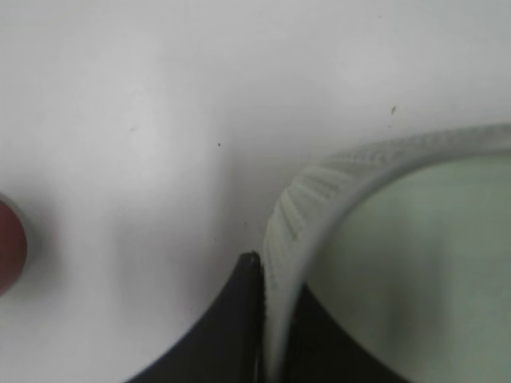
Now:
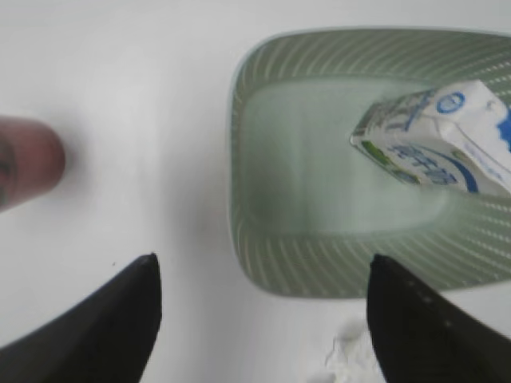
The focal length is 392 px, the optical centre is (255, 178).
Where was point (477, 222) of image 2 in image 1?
out of view
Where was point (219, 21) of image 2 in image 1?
[269, 47]
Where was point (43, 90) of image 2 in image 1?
out of view
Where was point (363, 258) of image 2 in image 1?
out of view
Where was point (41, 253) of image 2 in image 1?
out of view
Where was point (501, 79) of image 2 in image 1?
out of view
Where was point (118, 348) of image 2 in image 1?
on the gripper
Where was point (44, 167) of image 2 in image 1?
out of view
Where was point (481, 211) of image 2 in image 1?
out of view
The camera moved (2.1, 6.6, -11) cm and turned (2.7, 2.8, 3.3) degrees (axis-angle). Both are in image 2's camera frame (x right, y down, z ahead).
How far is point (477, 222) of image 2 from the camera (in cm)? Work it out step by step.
Same point in image 1: out of view, so can't triangulate
Depth ≈ 31.5 cm
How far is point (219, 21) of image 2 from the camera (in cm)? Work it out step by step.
Same point in image 1: (269, 47)
Lens distortion: small
Corrected for the turn = (269, 47) rotated by (-2.7, -2.8, -3.3) degrees = (243, 67)
Parallax in y = 67 - 21 = 46 px
Pixels from centre = 67 - 178 = -111 px
Depth = (focal length × move down - pixels from centre × move ahead) / parallax = (392 × 6.6 - (-111) × (-11)) / 46 = (2587.2 - 1221) / 46 = 1366.2 / 46 = 29.7 cm
